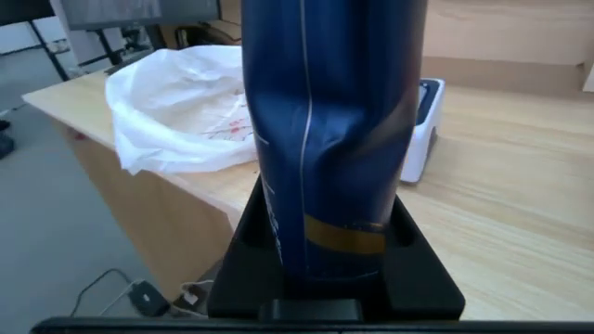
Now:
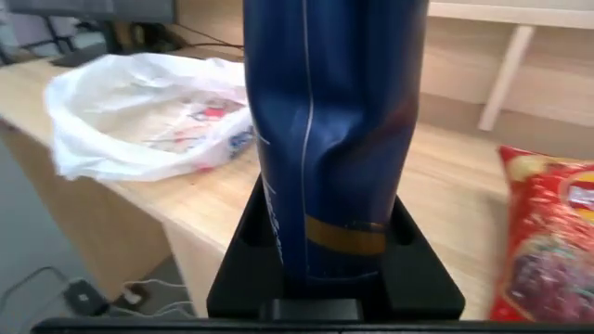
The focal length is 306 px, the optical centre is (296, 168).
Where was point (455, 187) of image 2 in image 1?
[571, 157]
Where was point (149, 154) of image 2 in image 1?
[208, 143]
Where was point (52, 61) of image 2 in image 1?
[108, 70]
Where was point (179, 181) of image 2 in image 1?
[241, 170]
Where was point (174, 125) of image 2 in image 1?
[227, 117]
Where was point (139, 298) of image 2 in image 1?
[196, 298]
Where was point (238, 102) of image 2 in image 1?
hidden
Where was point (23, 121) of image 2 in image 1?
[86, 125]
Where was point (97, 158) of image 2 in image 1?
[158, 149]
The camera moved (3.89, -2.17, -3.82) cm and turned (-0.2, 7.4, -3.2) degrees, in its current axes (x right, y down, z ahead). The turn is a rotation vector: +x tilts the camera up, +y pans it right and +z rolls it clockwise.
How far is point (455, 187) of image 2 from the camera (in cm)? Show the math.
In image 1: (571, 157)
Lens distortion: small
Corrected for the turn = (571, 157) rotated by (0.2, -7.4, 3.2) degrees = (507, 170)
Shift in x = 507 - 455 = 52 px
Pixels from centre = 507 - 296 = 211 px
Depth = (focal length * move right - pixels from centre * move ahead) / shift = (306 * 3.89 - 211 * (-3.82)) / 52 = (1190.34 - (-806.02)) / 52 = 1996.36 / 52 = 38.4 cm
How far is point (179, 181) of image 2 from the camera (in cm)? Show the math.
In image 1: (241, 170)
Lens distortion: small
Corrected for the turn = (241, 170) rotated by (0.2, -7.4, 3.2) degrees = (199, 165)
Shift in x = 199 - 179 = 20 px
Pixels from centre = 199 - 296 = -97 px
Depth = (focal length * move right - pixels from centre * move ahead) / shift = (306 * 3.89 - (-97) * (-3.82)) / 20 = (1190.34 - 370.54) / 20 = 819.8 / 20 = 41.0 cm
